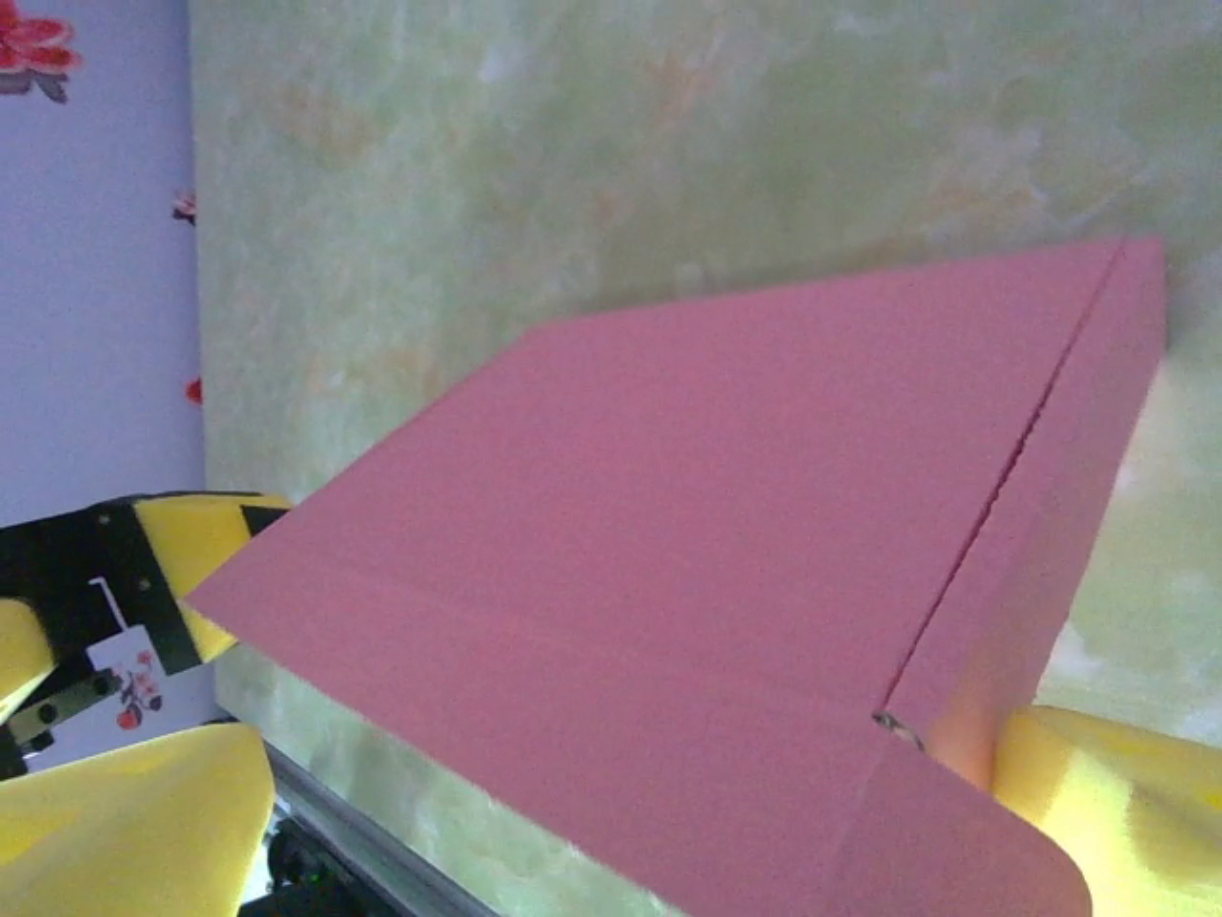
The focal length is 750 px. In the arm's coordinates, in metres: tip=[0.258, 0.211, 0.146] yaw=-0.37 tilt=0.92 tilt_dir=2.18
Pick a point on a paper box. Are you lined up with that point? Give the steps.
Paper box: at (697, 535)
Where the gripper would land if lowered vertically: (1026, 606)
Gap right in the picture ≈ -0.009 m
Gap up in the picture ≈ 0.024 m
Picture right, in the arm's axes = (cos(yaw), sin(yaw)) = (cos(-0.37), sin(-0.37)) = (0.932, -0.362)
Picture up, in the arm's axes = (-sin(yaw), cos(yaw)) = (0.362, 0.932)
Move = gap right × picture right + gap up × picture up = -0.009 × (0.932, -0.362) + 0.024 × (0.362, 0.932) = (0.000, 0.026) m
Goal = tip + move = (0.258, 0.211) + (0.000, 0.026) = (0.258, 0.237) m
Length of the move = √(0.000² + 0.026²) = 0.026 m
Lined up (within 0.02 m)? 0.026 ≥ 0.02, so no
